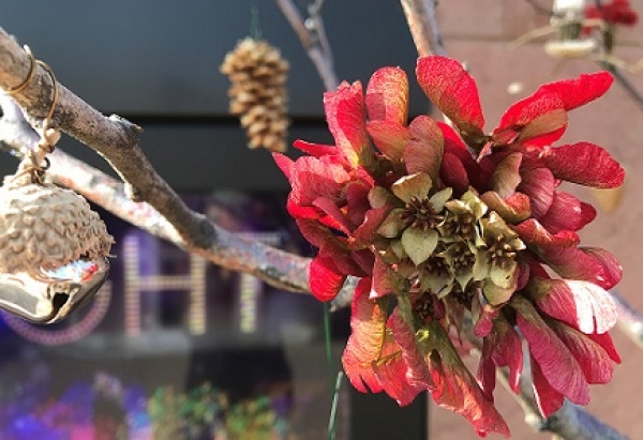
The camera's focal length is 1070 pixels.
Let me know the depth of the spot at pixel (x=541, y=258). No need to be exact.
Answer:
0.28 m
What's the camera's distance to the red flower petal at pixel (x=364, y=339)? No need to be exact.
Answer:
0.30 m
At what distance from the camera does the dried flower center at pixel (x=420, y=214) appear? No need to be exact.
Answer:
0.29 m
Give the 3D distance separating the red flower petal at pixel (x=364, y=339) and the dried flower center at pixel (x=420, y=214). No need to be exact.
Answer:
0.04 m
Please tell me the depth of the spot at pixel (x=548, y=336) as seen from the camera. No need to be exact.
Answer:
0.28 m
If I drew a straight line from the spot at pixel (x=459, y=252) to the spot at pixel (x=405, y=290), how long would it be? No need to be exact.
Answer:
0.02 m
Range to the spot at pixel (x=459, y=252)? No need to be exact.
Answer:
0.29 m
